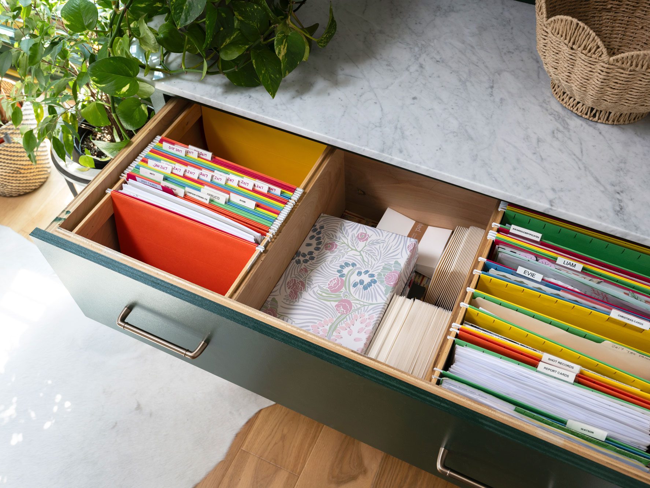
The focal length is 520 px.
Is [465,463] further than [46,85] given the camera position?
No

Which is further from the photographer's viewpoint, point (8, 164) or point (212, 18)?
point (8, 164)

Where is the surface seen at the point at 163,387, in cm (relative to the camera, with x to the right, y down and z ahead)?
(-45, 41, 147)

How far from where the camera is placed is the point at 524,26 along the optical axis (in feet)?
4.03

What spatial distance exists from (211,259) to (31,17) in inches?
26.3

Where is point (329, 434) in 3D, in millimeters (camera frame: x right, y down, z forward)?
(12, 516, 1399)

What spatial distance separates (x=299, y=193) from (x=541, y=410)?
0.61m

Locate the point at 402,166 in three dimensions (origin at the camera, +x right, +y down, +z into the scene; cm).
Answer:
(15, -15, 102)

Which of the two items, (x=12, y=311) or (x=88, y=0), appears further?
(x=12, y=311)

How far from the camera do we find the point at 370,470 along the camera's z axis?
135 cm

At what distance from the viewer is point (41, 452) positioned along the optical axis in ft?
4.48

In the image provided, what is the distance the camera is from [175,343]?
116 cm

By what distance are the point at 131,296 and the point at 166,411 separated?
0.58 meters

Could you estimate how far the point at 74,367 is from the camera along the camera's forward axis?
149 centimetres

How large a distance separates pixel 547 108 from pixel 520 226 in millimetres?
263

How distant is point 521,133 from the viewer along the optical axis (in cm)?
104

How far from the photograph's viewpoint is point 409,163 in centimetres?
101

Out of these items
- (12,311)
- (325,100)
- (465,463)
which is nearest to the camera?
(465,463)

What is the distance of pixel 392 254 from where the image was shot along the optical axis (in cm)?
119

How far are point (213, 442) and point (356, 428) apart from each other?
0.50m

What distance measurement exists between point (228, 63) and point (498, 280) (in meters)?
0.71

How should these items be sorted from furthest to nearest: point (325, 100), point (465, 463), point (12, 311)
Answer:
1. point (12, 311)
2. point (325, 100)
3. point (465, 463)

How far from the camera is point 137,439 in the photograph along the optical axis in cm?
139
